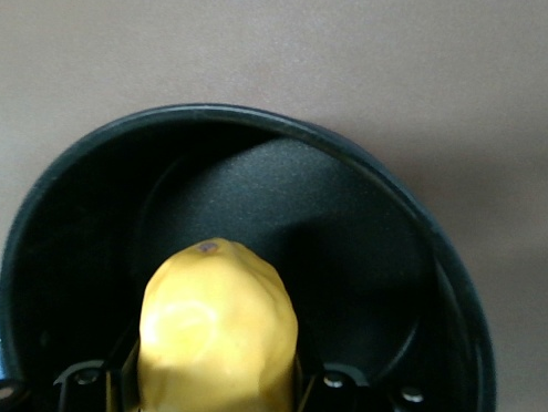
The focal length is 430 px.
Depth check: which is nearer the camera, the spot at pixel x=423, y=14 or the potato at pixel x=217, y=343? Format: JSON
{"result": "potato at pixel x=217, y=343"}

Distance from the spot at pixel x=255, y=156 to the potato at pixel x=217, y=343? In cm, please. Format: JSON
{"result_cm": 10.1}

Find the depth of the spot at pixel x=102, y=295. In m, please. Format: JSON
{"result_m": 0.199}

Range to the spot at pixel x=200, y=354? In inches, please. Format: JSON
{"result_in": 4.5}

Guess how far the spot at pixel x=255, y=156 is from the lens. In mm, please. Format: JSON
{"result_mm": 196}

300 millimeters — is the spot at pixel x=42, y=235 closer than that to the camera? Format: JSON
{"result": true}

